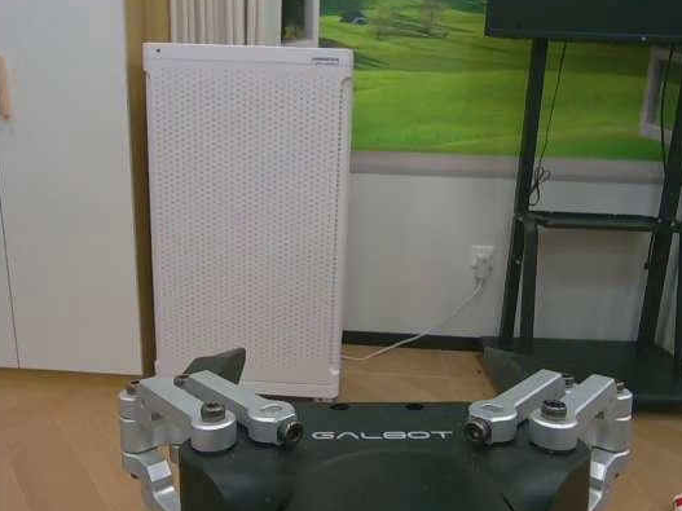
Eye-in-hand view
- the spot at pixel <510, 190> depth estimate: 1.9 metres
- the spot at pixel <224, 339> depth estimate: 1.5 metres
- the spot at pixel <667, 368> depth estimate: 1.7 metres
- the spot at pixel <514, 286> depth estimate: 1.8 metres
